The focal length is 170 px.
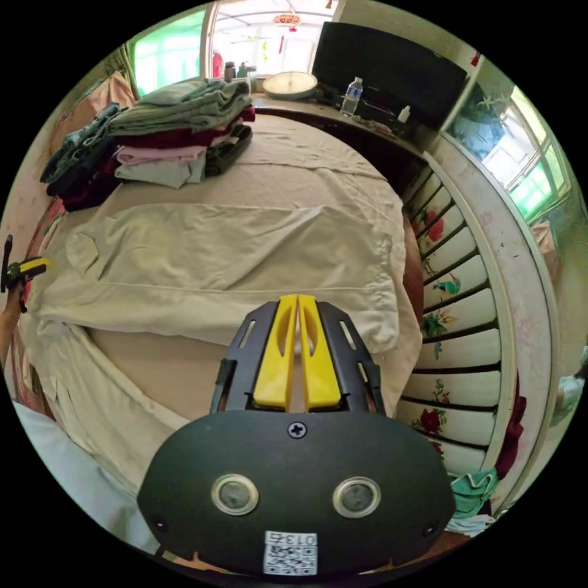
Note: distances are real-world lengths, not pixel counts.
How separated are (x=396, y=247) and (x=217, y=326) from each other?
0.37 metres

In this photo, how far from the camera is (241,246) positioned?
263 millimetres

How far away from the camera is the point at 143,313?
18.9 centimetres

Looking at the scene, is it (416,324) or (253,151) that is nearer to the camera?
(416,324)

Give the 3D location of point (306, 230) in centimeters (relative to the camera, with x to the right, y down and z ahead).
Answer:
(1.8, -11.0, 26.3)

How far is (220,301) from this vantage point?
0.23 meters

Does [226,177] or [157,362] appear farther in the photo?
[226,177]

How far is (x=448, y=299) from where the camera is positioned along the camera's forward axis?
52.1cm

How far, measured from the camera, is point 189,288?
0.23 meters

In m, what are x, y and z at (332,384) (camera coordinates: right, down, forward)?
(0.015, 0.034, 0.064)

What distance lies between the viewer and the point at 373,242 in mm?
275

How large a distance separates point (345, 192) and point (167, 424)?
53.8 centimetres

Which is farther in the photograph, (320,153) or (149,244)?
(320,153)

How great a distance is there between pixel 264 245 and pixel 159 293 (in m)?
0.19

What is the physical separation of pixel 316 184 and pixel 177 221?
12.13 inches

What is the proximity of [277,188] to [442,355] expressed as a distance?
2.549 feet

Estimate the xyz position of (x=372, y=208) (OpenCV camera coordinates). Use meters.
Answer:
(0.180, -0.213, 0.347)

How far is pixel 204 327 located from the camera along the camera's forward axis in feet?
0.69

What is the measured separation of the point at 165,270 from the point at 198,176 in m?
0.23

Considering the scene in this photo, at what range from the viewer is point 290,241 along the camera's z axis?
0.26 metres

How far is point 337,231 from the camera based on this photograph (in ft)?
0.90
